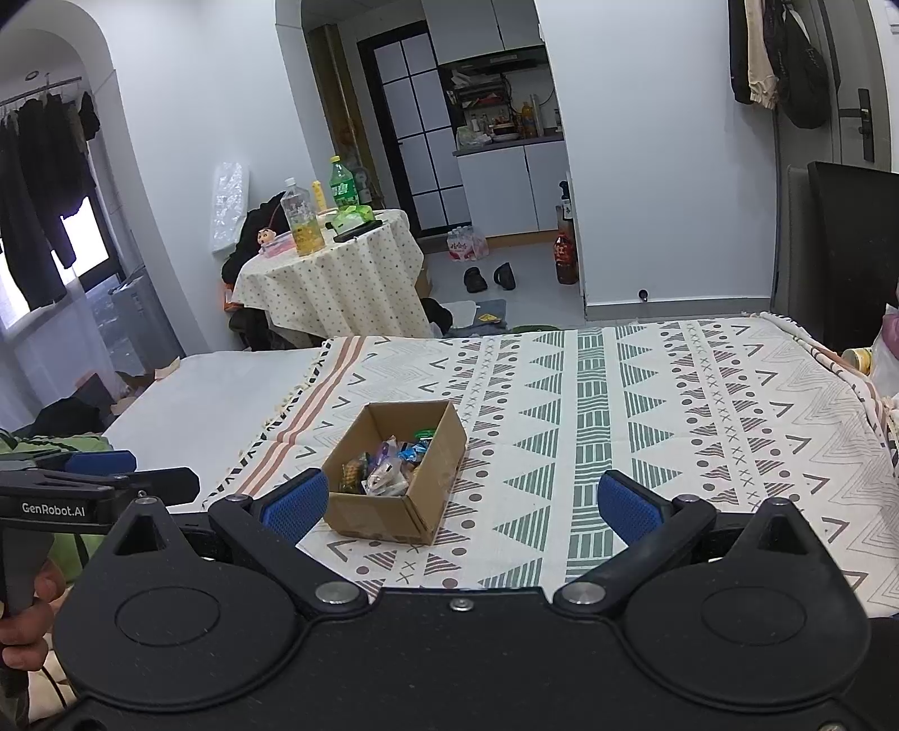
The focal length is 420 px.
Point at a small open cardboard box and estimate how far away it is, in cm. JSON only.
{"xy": [394, 518], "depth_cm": 48.1}
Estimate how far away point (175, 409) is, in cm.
103.3
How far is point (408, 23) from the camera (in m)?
2.542
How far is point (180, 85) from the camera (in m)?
1.294
